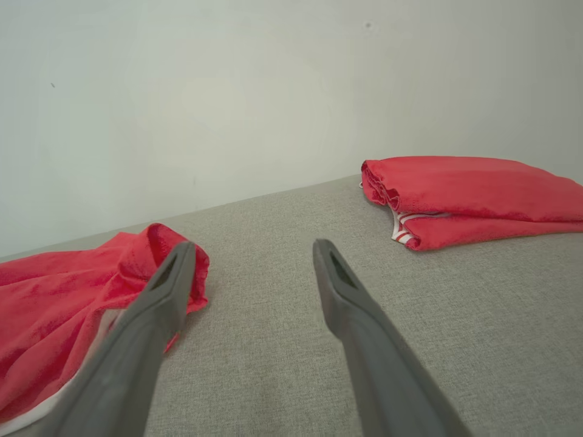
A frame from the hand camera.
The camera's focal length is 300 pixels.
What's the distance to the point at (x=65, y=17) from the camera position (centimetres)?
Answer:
48.5cm
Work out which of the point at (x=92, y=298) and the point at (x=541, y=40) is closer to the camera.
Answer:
The point at (x=92, y=298)
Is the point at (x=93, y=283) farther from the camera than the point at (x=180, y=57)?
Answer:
No
